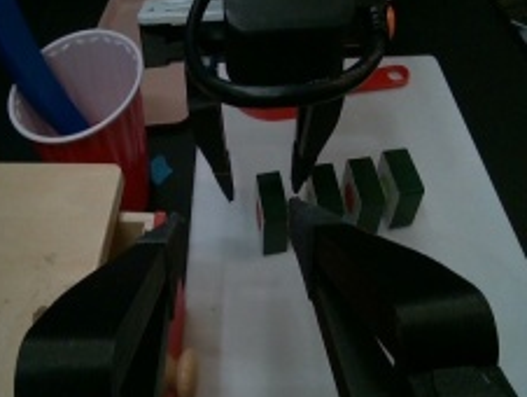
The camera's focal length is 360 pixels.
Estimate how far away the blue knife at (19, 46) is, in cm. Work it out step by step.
Actual span ≈ 2.4 cm
Edge pixels: (1, 57), (33, 39)
Apparent span = √((33 − 1)² + (57 − 39)²) = 37 px
Distance = focal length × actual span / apparent span = 360 × 2.4 / 37 = 23.4 cm
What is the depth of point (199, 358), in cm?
25.1
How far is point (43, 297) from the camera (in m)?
0.170
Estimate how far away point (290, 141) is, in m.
0.351
